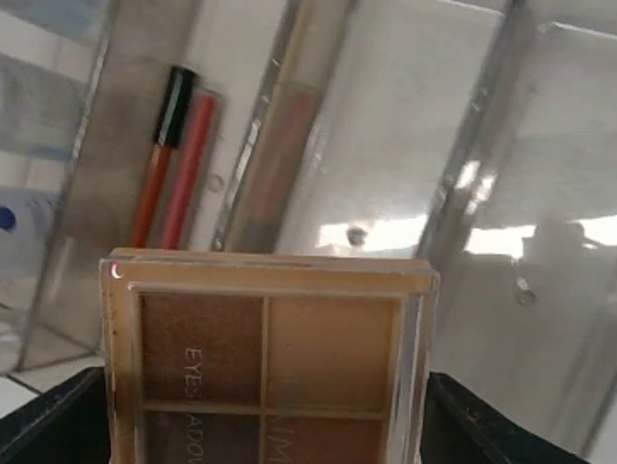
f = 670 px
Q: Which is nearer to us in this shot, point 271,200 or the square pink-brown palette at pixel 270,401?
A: The square pink-brown palette at pixel 270,401.
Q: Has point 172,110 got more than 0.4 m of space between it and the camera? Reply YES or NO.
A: NO.
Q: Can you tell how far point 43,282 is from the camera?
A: 0.305 m.
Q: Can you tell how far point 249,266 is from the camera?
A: 0.126 m.
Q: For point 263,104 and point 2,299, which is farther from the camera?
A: Point 2,299.
